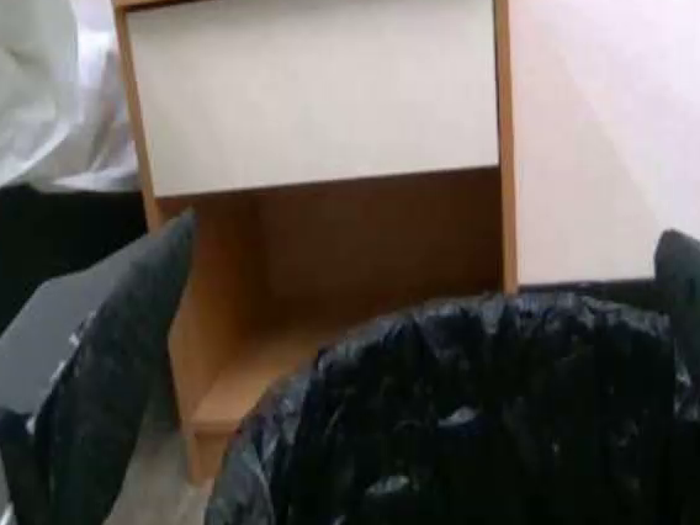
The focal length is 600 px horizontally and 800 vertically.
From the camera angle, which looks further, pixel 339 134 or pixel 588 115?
pixel 588 115

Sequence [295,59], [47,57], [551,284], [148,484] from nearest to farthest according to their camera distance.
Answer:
[47,57] → [295,59] → [148,484] → [551,284]

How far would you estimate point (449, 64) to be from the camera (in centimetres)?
54.3

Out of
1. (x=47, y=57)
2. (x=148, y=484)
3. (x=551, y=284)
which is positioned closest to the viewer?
(x=47, y=57)

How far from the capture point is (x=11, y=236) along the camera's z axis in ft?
1.917

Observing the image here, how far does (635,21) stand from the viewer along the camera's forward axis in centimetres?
80.0

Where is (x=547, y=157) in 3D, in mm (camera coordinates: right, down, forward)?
(293, -118, 876)

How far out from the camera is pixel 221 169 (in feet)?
2.029

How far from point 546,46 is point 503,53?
1.112 ft

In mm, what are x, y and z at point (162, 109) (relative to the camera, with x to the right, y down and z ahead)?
(-188, -116, 610)

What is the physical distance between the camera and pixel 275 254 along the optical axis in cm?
100.8

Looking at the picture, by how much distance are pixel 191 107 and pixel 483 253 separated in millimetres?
514

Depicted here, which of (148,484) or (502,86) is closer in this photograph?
(502,86)

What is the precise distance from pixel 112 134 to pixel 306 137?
0.228m

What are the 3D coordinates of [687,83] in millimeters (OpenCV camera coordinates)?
(468, -187, 809)

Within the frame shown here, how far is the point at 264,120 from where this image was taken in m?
0.592

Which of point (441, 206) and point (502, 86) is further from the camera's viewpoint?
point (441, 206)

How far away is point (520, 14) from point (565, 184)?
0.653 ft

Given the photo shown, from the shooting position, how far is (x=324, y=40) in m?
0.555

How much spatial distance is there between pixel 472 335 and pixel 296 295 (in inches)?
26.51

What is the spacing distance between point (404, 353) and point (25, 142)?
1.079 ft

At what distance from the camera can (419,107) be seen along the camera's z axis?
561 mm

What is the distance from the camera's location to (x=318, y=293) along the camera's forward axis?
3.226 ft
